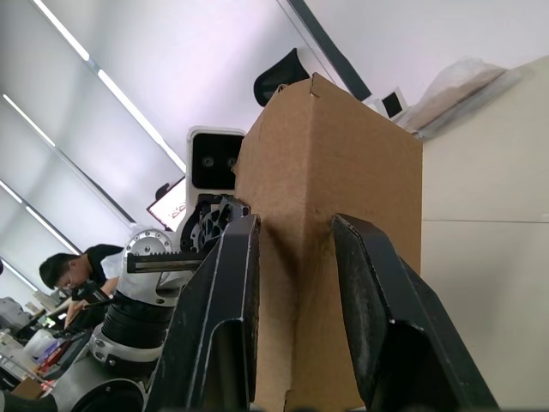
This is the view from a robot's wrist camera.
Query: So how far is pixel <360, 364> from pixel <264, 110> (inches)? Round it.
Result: Approximately 3 in.
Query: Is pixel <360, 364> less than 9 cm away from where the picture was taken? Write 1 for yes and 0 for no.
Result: 1
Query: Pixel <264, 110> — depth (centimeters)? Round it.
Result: Roughly 12 cm from the viewpoint.
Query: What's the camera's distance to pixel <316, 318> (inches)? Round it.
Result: Close to 4 in.
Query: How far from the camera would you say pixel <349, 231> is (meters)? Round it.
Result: I'd estimate 0.08 m.
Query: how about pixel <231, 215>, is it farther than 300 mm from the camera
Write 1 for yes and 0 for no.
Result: 0
